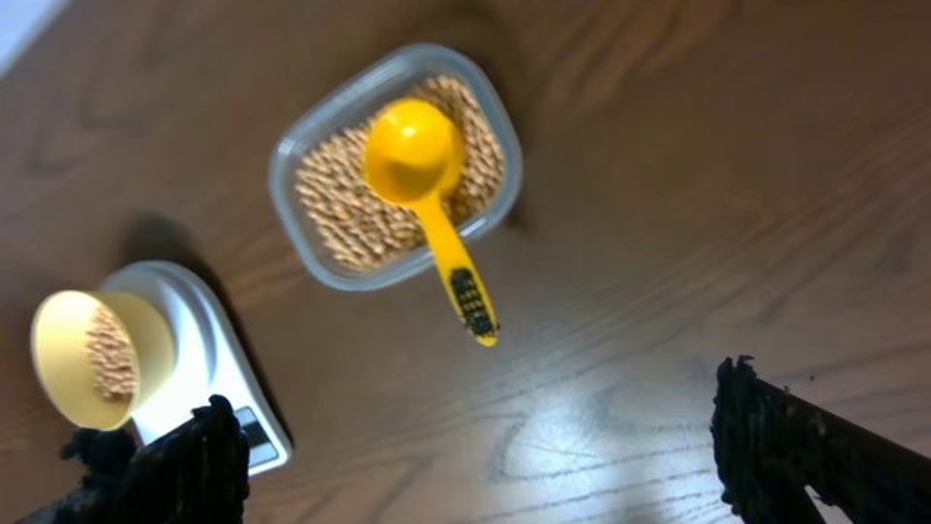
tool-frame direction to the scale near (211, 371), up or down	down
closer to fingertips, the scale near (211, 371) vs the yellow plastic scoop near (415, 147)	the yellow plastic scoop
